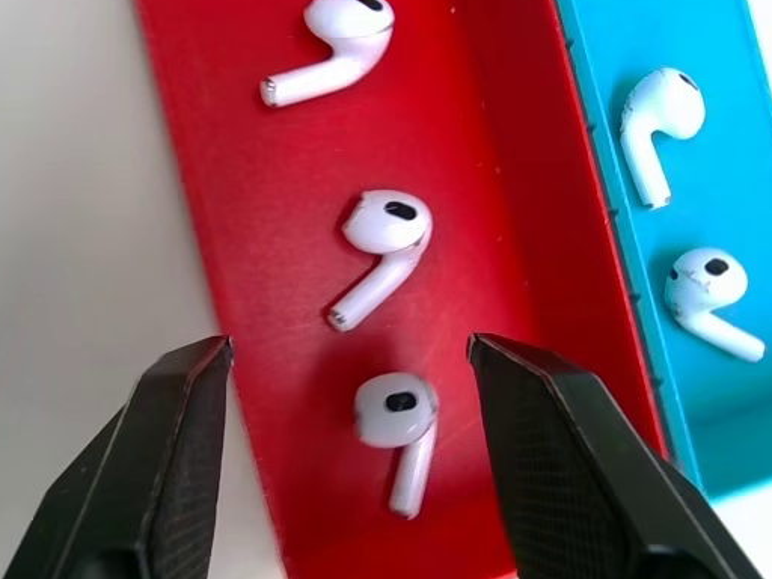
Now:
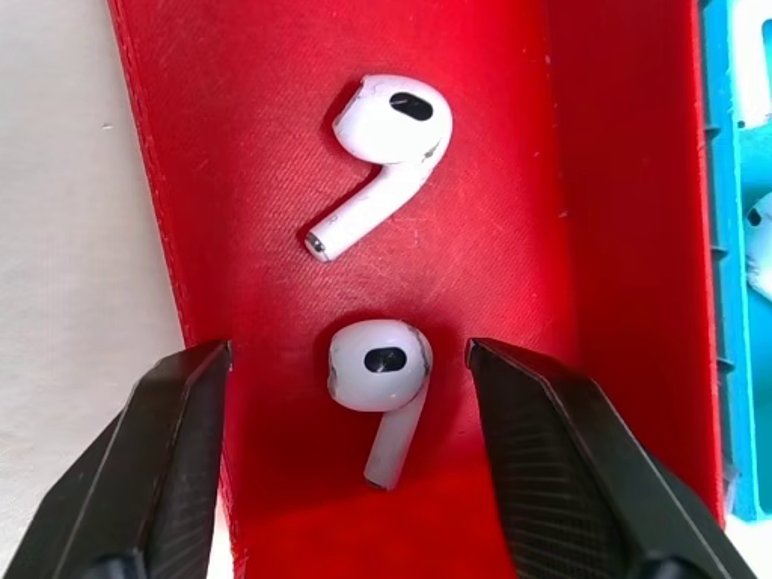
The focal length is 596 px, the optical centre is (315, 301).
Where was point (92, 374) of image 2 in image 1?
hidden
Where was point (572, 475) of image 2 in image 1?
on the gripper
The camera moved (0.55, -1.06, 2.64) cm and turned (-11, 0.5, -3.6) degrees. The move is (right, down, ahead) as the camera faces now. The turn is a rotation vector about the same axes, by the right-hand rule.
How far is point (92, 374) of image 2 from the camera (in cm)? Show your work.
Match in image 1: hidden, so can't triangulate
Estimated depth ≈ 11.4 cm
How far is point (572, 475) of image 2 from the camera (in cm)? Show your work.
Match in image 1: it moves with the camera, so can't triangulate
Estimated depth ≈ 6.5 cm
